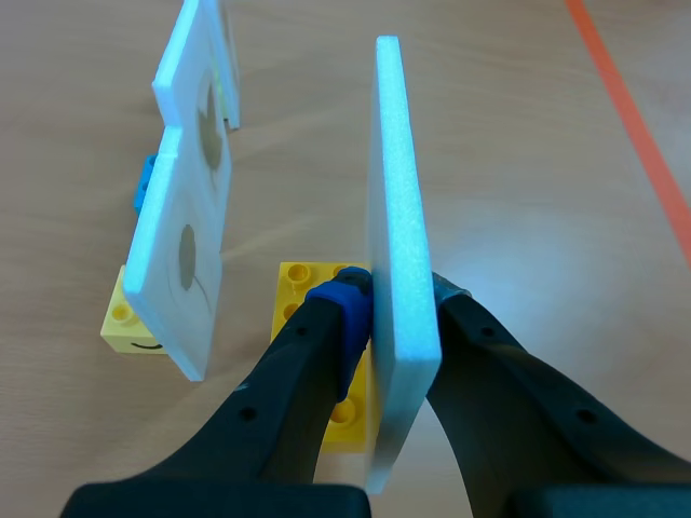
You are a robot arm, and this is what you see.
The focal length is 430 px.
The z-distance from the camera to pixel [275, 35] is 31 cm.
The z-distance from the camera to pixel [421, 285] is 7 cm.
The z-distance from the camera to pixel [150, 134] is 24 cm.
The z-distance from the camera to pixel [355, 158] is 25 cm.
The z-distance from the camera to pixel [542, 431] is 6 cm.
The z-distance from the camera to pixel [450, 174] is 26 cm.
